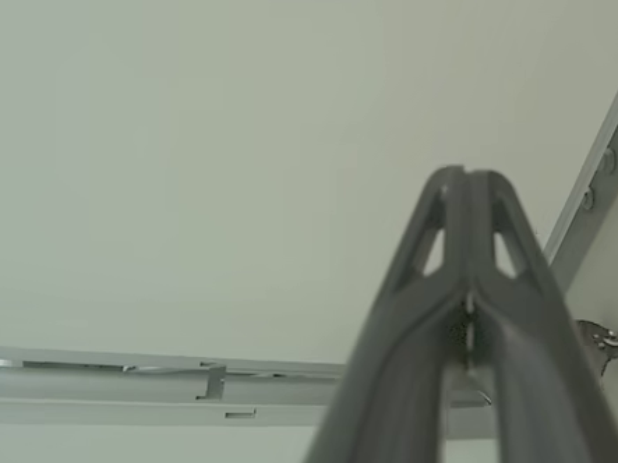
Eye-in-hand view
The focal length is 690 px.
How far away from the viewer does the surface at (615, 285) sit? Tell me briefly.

Seen from the camera, the surface at (615, 285) lies at a depth of 86.5 centimetres.

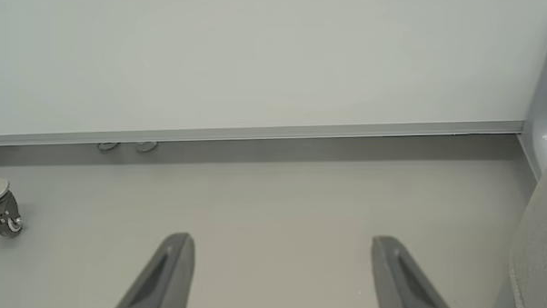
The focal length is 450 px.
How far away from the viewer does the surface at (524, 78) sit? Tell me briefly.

Seen from the camera, the surface at (524, 78) lies at a depth of 55.9 centimetres.

